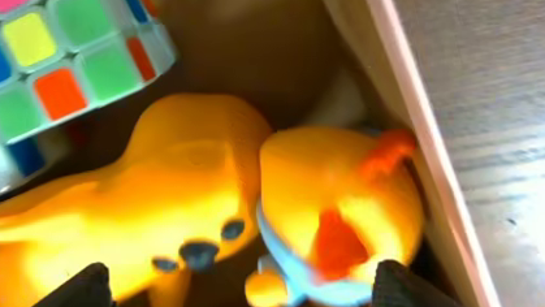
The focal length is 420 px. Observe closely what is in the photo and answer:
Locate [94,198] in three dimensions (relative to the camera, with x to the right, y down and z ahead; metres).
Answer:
(-0.063, 0.016, 0.145)

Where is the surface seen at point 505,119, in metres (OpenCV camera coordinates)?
(0.104, -0.016, 0.195)

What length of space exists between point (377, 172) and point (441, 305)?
4.9 cm

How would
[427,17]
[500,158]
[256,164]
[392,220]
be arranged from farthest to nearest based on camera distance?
1. [500,158]
2. [427,17]
3. [256,164]
4. [392,220]

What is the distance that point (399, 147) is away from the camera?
11.3cm

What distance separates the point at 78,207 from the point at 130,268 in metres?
0.03

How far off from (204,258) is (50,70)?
0.08 metres

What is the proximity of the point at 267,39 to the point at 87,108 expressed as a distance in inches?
3.27

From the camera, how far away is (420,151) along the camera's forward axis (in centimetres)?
11.2

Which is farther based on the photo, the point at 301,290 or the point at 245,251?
the point at 245,251

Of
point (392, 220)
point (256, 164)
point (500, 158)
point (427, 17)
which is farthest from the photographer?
point (500, 158)

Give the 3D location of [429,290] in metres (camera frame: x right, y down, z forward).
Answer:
(0.028, 0.025, 0.079)

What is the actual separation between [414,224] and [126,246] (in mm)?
95

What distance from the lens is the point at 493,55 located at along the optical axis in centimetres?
18.5

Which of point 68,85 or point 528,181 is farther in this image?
point 528,181

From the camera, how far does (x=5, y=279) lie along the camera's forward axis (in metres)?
0.16

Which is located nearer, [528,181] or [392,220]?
[392,220]

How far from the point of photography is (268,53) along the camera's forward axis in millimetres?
186

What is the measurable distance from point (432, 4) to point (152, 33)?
0.383 ft

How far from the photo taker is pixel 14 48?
13.1 cm

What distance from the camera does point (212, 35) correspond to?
183mm

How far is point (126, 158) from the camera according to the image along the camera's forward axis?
0.15 m

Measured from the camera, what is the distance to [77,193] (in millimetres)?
145
